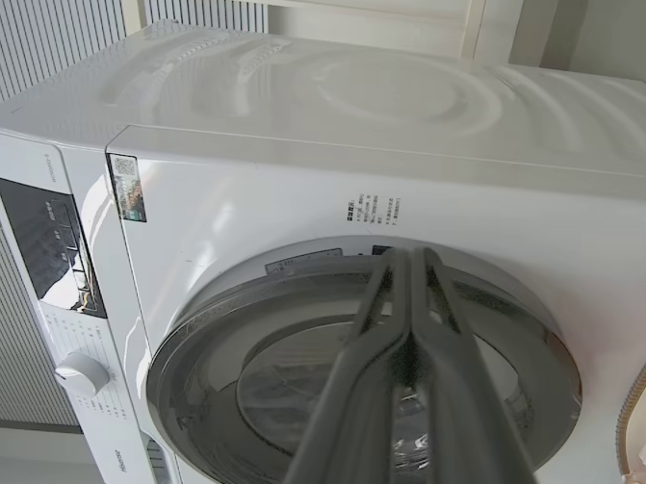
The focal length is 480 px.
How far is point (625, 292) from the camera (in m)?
0.474
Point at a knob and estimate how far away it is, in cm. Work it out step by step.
Pixel: (81, 374)
Edges: (64, 358), (98, 392)
Apparent span = √((98 − 64)² + (392 − 358)²) = 48 px
Physical span ≈ 5.2 cm
Depth = focal length × physical span ÷ apparent span = 480 × 5.2 ÷ 48 = 52.0 cm
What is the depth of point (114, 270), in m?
0.462
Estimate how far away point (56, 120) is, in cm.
41.7
